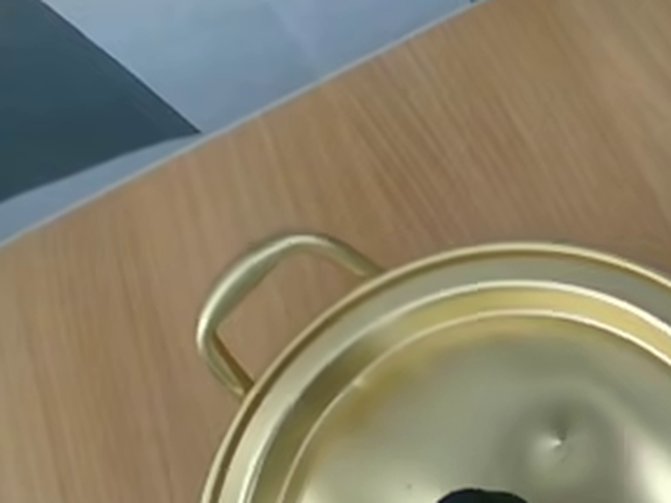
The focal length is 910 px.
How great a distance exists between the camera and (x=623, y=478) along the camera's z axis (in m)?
0.22

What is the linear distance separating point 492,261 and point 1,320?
0.24 metres

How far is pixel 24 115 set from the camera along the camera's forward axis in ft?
1.54

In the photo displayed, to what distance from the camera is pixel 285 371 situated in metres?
0.27

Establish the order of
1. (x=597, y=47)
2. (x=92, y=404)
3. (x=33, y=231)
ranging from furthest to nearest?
(x=33, y=231) → (x=92, y=404) → (x=597, y=47)

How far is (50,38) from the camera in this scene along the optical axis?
417mm

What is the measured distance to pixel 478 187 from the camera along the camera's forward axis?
34.3 cm

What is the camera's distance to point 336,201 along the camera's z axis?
0.37 metres

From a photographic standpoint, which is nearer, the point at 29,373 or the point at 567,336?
the point at 567,336

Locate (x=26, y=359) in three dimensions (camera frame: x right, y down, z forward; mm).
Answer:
(-126, 46, 399)

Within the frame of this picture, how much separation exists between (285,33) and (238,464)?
0.22 meters

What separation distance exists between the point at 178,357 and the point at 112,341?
1.26 inches

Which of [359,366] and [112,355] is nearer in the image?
[359,366]

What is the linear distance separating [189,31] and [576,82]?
170mm

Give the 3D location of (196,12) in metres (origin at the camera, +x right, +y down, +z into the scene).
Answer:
(-0.055, -0.098, 0.404)

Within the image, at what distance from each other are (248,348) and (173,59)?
0.15 m

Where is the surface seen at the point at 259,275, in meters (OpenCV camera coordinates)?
(-0.020, 0.007, 0.259)

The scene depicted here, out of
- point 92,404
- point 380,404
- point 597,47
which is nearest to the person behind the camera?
point 380,404

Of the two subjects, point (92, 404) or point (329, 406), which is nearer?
point (329, 406)

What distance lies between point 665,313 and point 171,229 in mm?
226

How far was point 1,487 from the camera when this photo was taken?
0.38 meters

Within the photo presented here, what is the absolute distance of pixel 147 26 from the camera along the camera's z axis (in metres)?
0.41

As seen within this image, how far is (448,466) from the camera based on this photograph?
24.5cm
